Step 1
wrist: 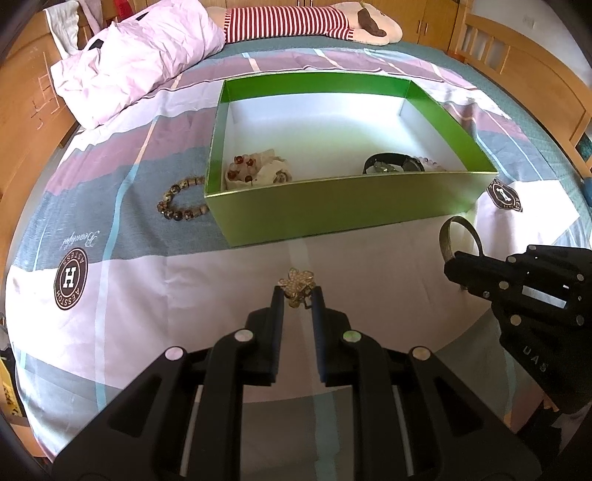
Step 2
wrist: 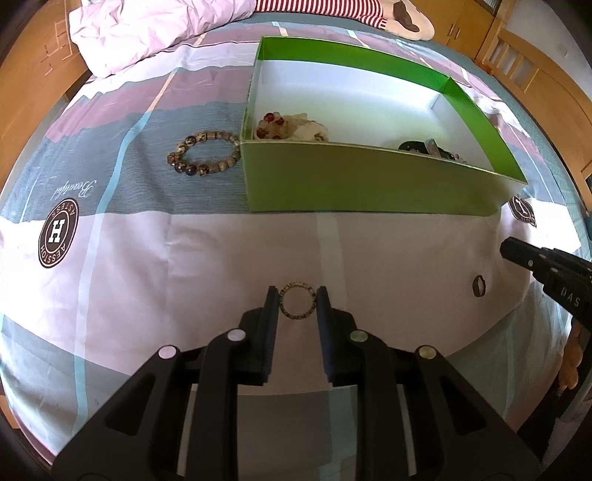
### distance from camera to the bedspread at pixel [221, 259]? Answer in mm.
156 millimetres

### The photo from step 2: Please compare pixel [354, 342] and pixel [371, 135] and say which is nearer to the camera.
pixel [354, 342]

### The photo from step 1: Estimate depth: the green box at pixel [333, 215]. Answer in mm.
181 millimetres

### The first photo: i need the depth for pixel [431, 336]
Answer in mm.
157 millimetres

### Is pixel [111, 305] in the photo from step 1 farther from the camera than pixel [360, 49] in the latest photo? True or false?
false

